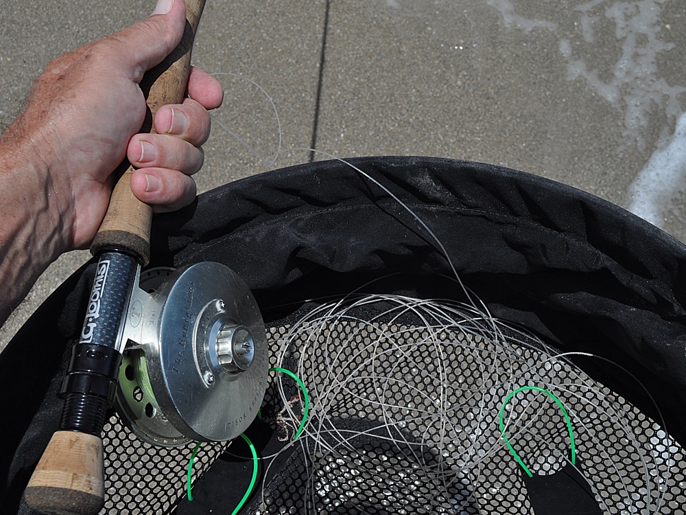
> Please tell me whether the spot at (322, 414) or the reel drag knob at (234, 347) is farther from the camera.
I think the spot at (322, 414).
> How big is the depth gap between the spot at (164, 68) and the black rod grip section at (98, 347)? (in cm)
It's 12.1 cm deeper.
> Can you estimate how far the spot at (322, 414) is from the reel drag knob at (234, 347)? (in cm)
Looks like 13.0 cm.
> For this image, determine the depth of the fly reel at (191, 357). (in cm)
Roughly 51.6 cm.
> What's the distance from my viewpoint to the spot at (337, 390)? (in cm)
64.7 cm from the camera.
